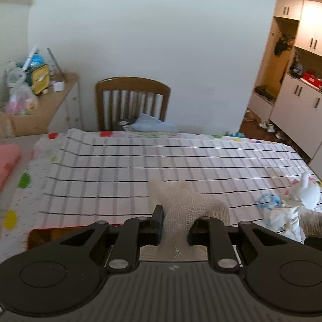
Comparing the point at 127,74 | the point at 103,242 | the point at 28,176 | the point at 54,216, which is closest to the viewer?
the point at 103,242

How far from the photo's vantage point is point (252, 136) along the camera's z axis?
7.483 ft

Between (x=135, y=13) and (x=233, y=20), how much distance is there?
0.624 metres

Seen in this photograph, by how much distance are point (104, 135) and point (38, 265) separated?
546 mm

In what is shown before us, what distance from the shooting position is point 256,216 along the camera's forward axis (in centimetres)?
39.0

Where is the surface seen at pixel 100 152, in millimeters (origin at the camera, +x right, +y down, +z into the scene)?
(-170, -23, 500)

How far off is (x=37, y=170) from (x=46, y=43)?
2.938ft

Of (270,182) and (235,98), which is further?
(235,98)

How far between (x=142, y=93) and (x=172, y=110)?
0.279 metres

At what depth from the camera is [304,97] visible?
1.737 m

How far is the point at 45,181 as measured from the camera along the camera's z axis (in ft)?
1.296

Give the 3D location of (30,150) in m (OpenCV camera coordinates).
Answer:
(-0.406, -0.037, 0.474)

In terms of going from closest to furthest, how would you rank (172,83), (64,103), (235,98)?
1. (64,103)
2. (172,83)
3. (235,98)

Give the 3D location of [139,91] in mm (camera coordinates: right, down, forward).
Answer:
(-132, -414, 1043)

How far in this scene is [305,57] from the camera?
5.651 feet

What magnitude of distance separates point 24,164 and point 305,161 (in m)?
2.698

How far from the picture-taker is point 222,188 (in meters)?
0.452

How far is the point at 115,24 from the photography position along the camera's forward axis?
831mm

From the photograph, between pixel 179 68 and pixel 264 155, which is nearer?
pixel 264 155

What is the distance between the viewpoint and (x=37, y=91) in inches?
27.67

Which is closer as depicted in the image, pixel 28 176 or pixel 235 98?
pixel 28 176

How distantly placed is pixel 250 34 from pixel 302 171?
1.019 m

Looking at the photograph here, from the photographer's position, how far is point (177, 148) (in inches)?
22.07
